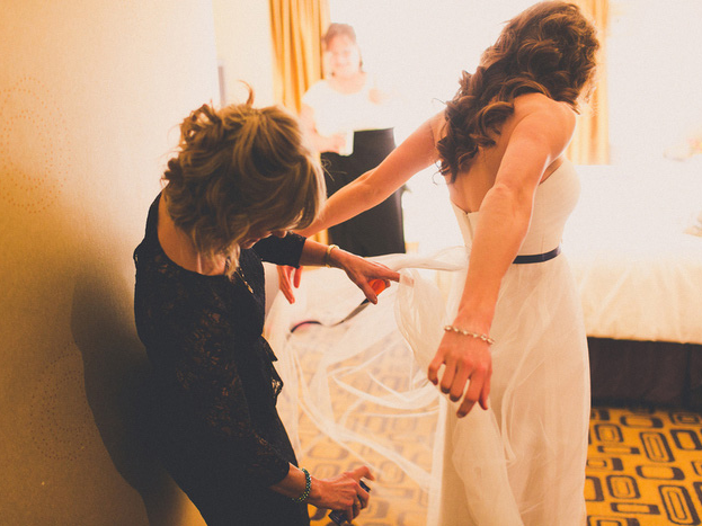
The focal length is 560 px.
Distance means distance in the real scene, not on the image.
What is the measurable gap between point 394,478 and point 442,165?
1.45 metres

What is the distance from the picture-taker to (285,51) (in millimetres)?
5136

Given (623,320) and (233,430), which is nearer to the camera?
(233,430)

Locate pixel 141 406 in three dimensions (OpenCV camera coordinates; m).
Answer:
(-0.46, 0.32, 1.25)

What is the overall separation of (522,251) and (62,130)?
1.03 meters

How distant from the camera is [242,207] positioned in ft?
2.86

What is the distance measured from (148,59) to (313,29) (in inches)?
164

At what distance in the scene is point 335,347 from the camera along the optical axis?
1.66 m

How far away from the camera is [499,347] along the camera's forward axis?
4.57 feet

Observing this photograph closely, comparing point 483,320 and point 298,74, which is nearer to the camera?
point 483,320

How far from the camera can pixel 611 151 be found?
5.23 metres

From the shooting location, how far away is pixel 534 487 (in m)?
1.46

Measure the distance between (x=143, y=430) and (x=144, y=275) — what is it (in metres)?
0.46

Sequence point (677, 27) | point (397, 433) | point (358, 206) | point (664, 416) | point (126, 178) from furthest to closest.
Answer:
point (677, 27) > point (664, 416) > point (397, 433) > point (358, 206) > point (126, 178)

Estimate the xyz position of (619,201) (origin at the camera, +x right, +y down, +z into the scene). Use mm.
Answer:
(1613, -373, 3389)

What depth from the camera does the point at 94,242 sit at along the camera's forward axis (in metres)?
1.09

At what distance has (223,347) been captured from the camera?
3.21 feet

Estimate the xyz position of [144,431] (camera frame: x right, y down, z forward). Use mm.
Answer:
(-457, 374, 1253)

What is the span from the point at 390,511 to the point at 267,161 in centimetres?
170

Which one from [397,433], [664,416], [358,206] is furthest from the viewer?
[664,416]

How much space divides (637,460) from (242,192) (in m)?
2.24

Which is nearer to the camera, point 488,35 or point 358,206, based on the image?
point 358,206

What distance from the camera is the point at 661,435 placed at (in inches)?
99.9
